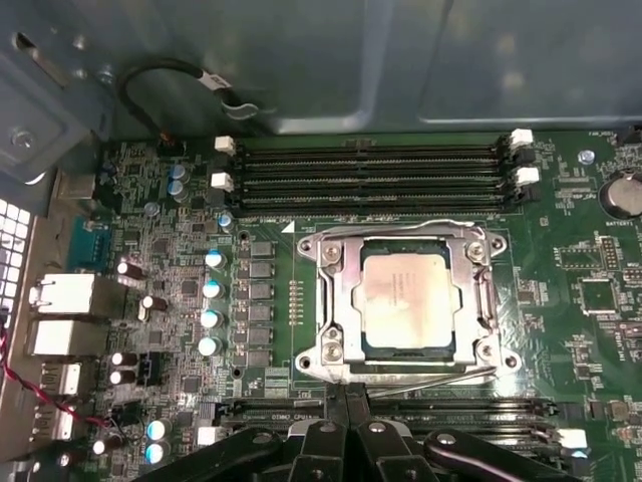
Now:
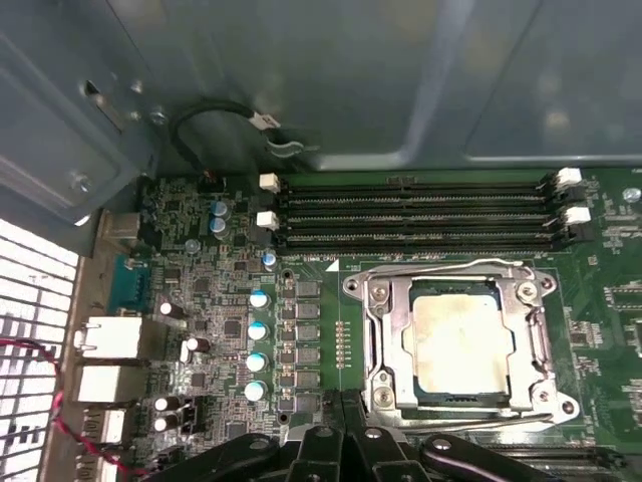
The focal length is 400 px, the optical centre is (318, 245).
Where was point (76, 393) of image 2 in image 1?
[32, 346]
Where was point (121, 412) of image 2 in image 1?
[78, 365]
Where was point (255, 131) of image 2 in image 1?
[208, 91]
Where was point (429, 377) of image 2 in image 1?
[377, 332]
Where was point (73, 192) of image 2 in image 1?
[17, 148]
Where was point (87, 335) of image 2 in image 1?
[42, 292]
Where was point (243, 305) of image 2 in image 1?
[200, 266]
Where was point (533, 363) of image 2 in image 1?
[479, 319]
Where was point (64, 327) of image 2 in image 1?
[16, 283]
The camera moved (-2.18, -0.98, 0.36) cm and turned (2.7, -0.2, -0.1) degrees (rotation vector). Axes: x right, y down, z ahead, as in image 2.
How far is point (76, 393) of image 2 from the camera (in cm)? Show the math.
Match in image 1: (32, 346)
Lens distortion: small
With the camera's turn undone = (32, 346) rotated by (-2.7, 0.2, 0.1) degrees = (30, 366)
Parallax in x = 30 − 76 = -46 px
Pixels from centre = 30 − 318 = -288 px
Depth = (focal length × move right − pixels from centre × move ahead) ÷ parallax = (400 × (-2.18) − (-288) × 0.36) ÷ (-46) = (-872 − (-103.68)) ÷ (-46) = -768.32 ÷ (-46) = 16.7 cm
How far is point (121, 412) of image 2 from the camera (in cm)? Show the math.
Match in image 1: (78, 365)
Lens distortion: small
With the camera's turn undone = (78, 365) rotated by (-2.7, 0.2, 0.1) degrees = (76, 385)
Parallax in x = 76 − 121 = -45 px
Pixels from centre = 76 − 318 = -242 px
Depth = (focal length × move right − pixels from centre × move ahead) ÷ parallax = (400 × (-2.18) − (-242) × 0.36) ÷ (-45) = (-872 − (-87.12)) ÷ (-45) = -784.88 ÷ (-45) = 17.4 cm
